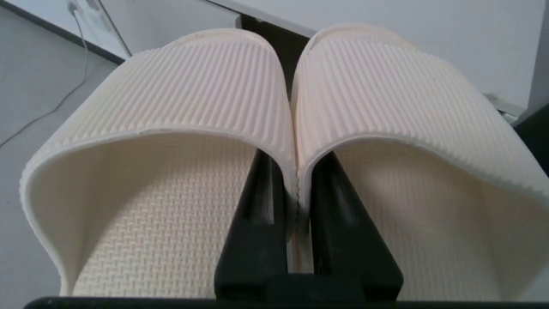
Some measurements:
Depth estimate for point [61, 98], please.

It's roughly 1.302 m from the lens.

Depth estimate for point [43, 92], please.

It's roughly 1.329 m from the lens.

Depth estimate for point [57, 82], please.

It's roughly 1.341 m from the lens.

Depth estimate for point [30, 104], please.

It's roughly 1.306 m from the lens.

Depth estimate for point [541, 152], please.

It's roughly 0.284 m from the lens.

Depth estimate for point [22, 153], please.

It's roughly 1.185 m from the lens.

